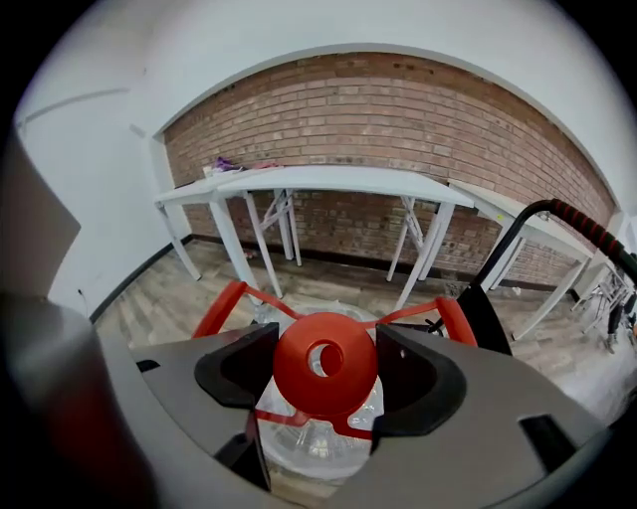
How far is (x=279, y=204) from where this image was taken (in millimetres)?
795

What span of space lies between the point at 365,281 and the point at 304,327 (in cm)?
105.1

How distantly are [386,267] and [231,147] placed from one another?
60.83 inches

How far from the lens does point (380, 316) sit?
0.843 m

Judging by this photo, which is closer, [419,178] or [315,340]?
[315,340]

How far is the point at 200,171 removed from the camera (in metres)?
1.068

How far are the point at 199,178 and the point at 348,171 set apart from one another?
4.837 feet

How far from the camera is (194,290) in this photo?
0.999 metres

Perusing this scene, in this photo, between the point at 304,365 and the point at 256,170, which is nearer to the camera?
the point at 304,365

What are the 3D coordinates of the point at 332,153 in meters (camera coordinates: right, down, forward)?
(0.047, -0.601, 0.795)

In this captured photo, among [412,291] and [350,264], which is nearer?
[412,291]

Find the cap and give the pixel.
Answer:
(322, 363)

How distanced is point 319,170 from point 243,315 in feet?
3.118

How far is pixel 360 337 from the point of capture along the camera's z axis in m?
0.085

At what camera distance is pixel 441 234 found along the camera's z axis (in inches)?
31.66

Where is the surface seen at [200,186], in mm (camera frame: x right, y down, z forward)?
(-585, -319, 549)

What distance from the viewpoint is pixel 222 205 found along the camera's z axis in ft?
1.759

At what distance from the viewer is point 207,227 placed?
150.7cm
